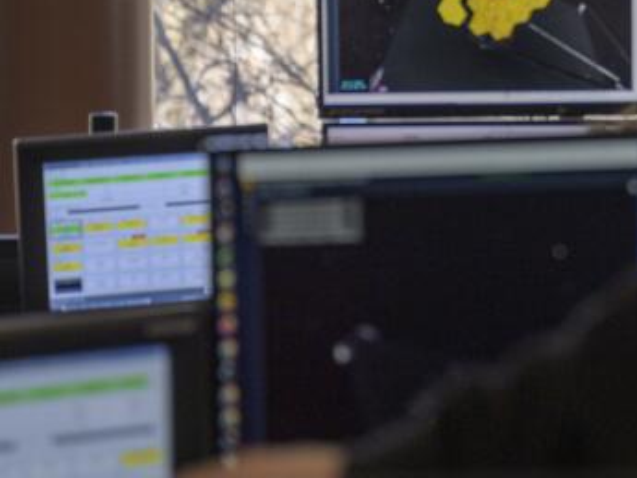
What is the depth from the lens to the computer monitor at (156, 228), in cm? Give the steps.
Opposite edges: (14, 144), (266, 144)
Actual size across the line of sight ≈ 25.8 cm
Apparent size = 266 − 14 = 252 px
Focal length ≈ 5530 px
Distance from the camera = focal length × actual size / apparent size = 5530 × 25.8 / 252 = 566.2 cm
